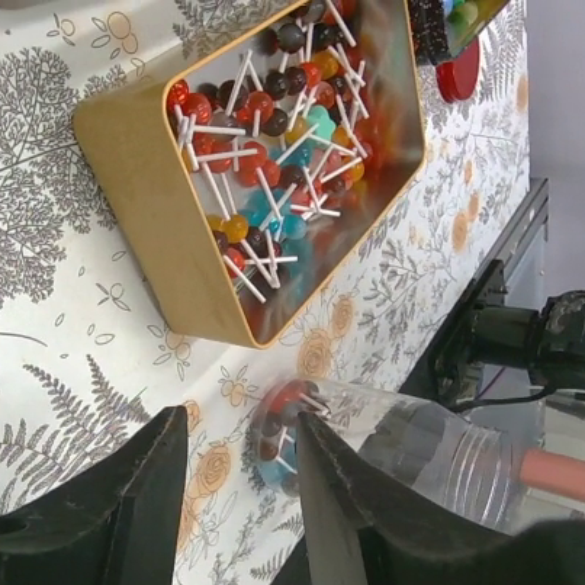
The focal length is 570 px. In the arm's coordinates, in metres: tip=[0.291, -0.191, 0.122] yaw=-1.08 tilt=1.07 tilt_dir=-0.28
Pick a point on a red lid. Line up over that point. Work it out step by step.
Red lid: pixel (457, 76)
Going straight down, the gripper lands at: (21, 367)
Gap right in the image ≈ 0.373 m
Gap up in the image ≈ 0.177 m
Image right, in the arm's axes = (cos(yaw), sin(yaw)) = (cos(-1.08), sin(-1.08)) = (0.471, -0.882)
Image up, in the arm's axes = (-sin(yaw), cos(yaw)) = (0.882, 0.471)
Move = gap right × image right + gap up × image up = 0.373 × (0.471, -0.882) + 0.177 × (0.882, 0.471) = (0.332, -0.246) m
New position = tip + move = (0.291, -0.191) + (0.332, -0.246) = (0.623, -0.437) m
Length of the move = √(0.332² + (-0.246)²) = 0.413 m
Lined up to begin with (within 0.02 m)? 0.413 ≥ 0.02, so no
